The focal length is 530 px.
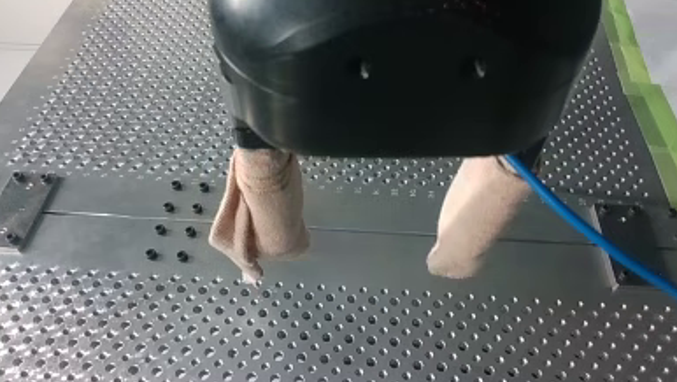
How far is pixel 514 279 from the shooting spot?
0.506 m

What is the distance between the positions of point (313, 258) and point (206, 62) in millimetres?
352

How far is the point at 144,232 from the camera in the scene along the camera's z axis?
54.2 cm

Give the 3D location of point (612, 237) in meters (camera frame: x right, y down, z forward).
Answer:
(0.275, 0.047, 0.533)

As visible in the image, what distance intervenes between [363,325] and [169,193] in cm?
25.7

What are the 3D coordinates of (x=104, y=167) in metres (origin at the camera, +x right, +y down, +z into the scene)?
(-0.261, -0.026, 0.600)

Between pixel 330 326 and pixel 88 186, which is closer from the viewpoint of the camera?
pixel 330 326

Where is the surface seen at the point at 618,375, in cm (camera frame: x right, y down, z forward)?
(23.6, 15.6, 44.5)

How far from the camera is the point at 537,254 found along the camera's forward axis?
1.719 ft

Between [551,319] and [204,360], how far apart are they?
31.0 cm

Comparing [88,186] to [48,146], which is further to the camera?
[48,146]

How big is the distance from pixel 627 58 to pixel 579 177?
0.252 meters

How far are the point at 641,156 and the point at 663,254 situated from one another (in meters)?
0.139

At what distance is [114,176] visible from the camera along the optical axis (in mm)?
593

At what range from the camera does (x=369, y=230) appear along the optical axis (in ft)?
1.786

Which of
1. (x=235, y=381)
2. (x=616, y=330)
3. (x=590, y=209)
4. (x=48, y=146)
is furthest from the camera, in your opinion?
(x=48, y=146)

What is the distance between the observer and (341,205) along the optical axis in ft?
1.854

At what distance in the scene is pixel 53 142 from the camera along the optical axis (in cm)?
62.7

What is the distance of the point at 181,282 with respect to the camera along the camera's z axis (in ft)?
1.650

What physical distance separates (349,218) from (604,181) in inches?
11.24

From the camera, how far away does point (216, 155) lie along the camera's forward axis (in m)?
0.614

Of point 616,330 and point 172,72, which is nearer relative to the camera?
point 616,330

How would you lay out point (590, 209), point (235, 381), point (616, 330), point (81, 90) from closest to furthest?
point (235, 381)
point (616, 330)
point (590, 209)
point (81, 90)
